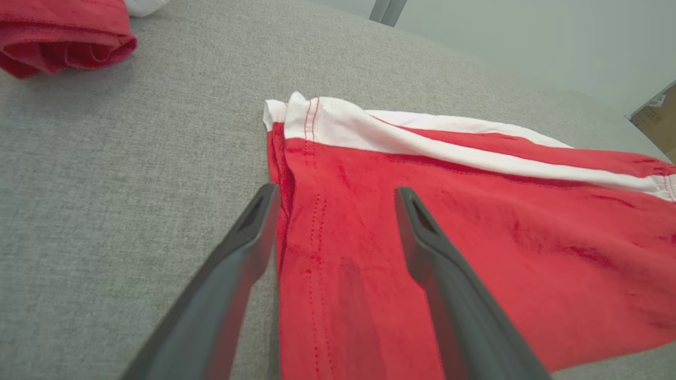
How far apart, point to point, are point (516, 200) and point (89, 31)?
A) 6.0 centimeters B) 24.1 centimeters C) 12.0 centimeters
B)
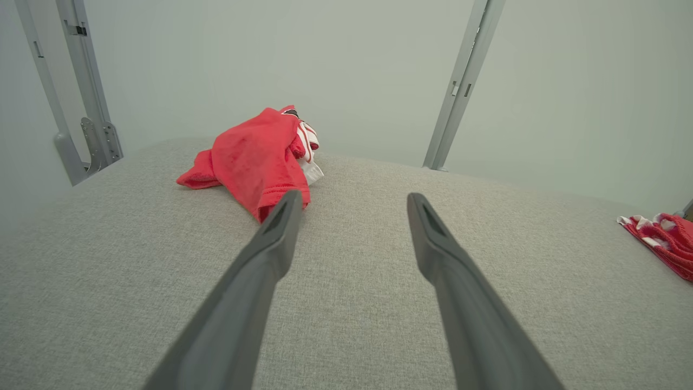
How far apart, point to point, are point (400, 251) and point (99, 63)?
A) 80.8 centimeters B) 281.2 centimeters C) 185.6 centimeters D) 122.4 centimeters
A)
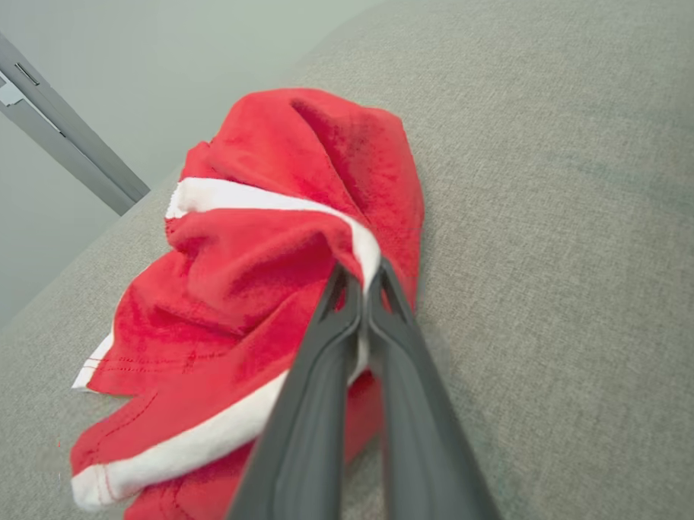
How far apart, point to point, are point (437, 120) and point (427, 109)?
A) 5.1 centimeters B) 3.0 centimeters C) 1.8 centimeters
C)
